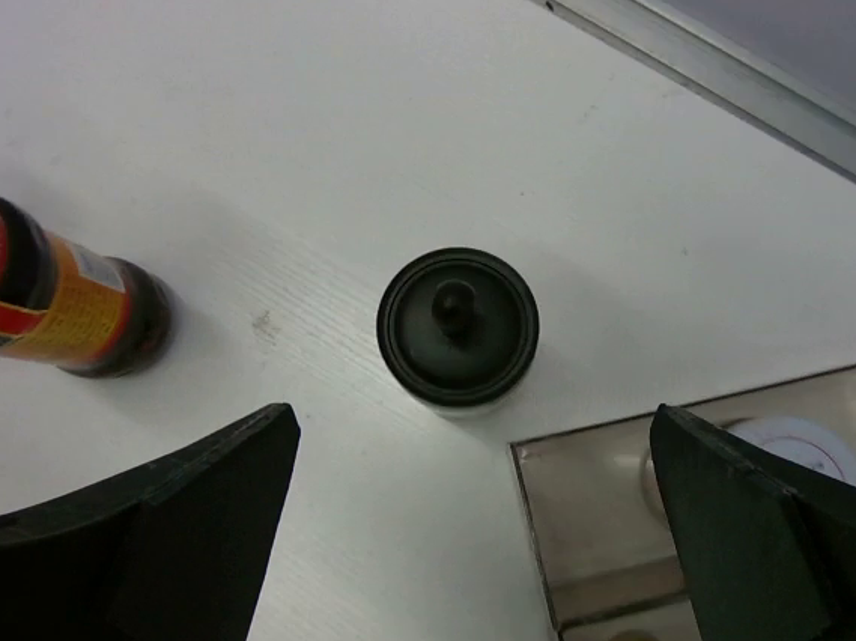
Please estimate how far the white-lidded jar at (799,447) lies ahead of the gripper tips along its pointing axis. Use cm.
Roughly 3.2 centimeters
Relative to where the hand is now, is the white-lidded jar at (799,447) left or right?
Right
